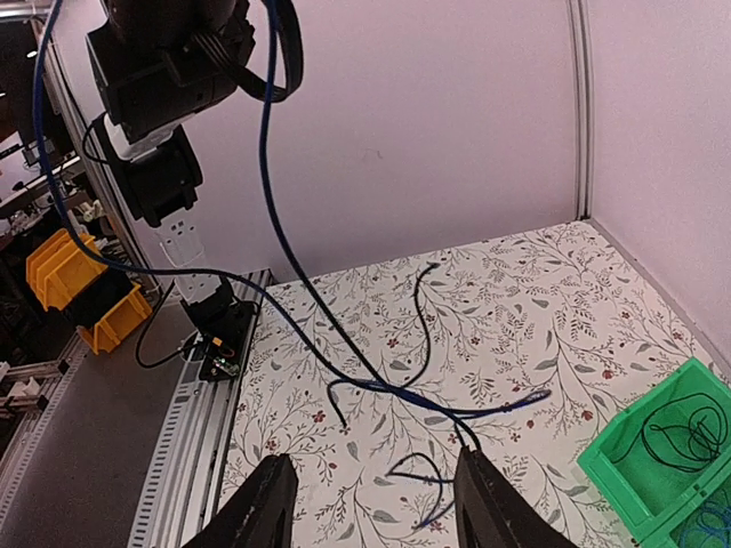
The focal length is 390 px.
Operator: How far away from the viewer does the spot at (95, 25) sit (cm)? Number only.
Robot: 52.0
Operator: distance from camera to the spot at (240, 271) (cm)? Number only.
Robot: 87.2
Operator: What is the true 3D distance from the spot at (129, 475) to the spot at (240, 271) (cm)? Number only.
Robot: 52.2
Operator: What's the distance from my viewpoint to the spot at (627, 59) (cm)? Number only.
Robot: 49.0
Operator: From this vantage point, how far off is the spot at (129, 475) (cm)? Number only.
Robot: 45.6
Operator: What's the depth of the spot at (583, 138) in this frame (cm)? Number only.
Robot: 69.9
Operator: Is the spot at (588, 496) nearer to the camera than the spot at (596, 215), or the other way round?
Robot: spot at (588, 496)
